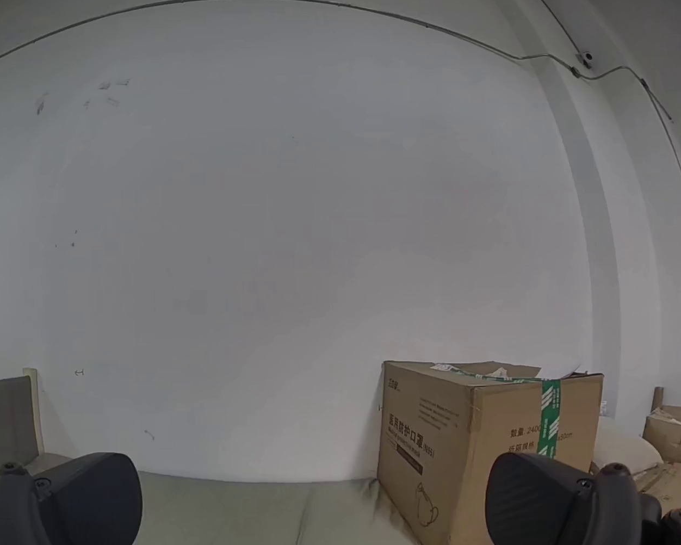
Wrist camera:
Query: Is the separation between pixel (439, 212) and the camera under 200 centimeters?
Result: yes
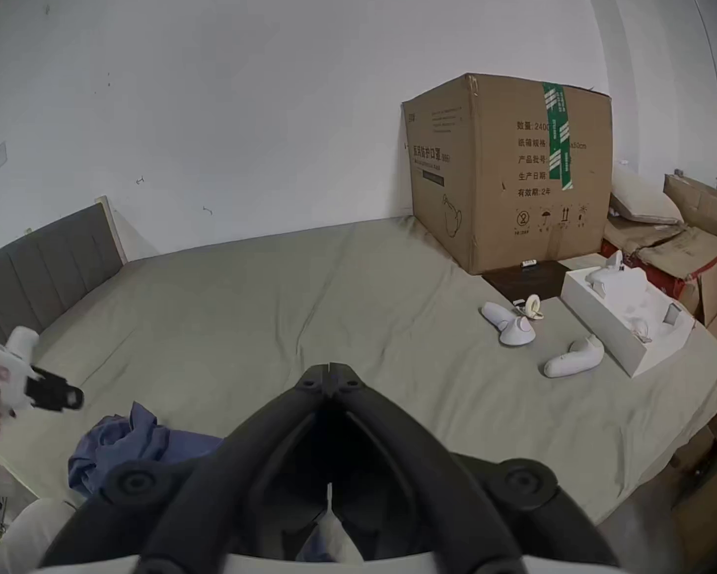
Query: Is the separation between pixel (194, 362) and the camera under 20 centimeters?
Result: no
